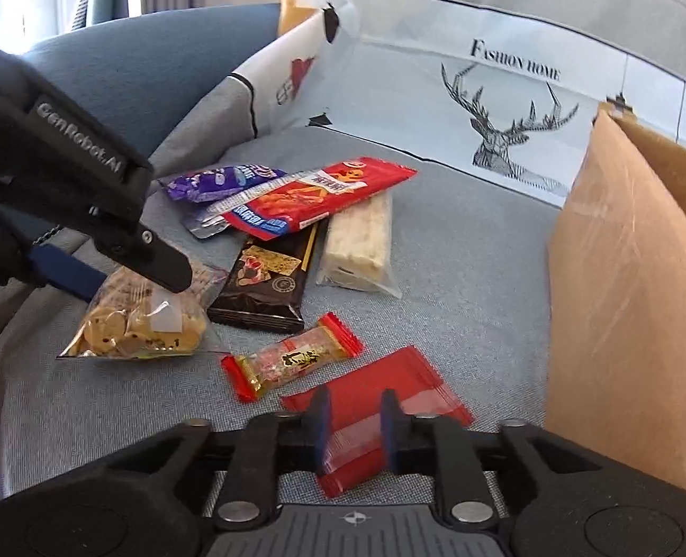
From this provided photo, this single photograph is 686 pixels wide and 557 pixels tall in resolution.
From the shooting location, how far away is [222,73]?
1.085 feet

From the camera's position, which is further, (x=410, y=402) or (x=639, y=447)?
(x=410, y=402)

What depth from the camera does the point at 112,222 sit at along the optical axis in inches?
4.80

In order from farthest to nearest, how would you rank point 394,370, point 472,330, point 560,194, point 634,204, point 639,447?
point 560,194
point 472,330
point 394,370
point 634,204
point 639,447

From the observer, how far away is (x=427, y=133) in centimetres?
47.7

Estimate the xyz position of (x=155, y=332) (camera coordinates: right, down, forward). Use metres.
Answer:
(-0.087, 0.024, 0.169)

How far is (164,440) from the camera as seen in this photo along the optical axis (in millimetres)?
78

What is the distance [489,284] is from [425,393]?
0.380 feet

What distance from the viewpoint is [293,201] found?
27.9cm

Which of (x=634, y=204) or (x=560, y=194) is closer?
(x=634, y=204)

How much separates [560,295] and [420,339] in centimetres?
10.6

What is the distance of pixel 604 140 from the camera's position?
0.209 metres

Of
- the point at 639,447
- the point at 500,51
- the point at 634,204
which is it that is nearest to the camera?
the point at 639,447

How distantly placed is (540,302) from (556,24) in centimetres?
42.4

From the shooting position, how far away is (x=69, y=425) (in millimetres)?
157

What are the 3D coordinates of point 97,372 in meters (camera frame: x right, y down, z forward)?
(-0.136, 0.049, 0.184)

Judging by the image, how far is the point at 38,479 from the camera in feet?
0.429

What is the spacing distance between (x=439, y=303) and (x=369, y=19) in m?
0.474

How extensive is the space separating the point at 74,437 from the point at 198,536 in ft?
0.525

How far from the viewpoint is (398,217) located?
0.324m

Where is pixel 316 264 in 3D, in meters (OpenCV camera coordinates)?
(-0.018, -0.010, 0.265)

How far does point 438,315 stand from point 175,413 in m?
0.162
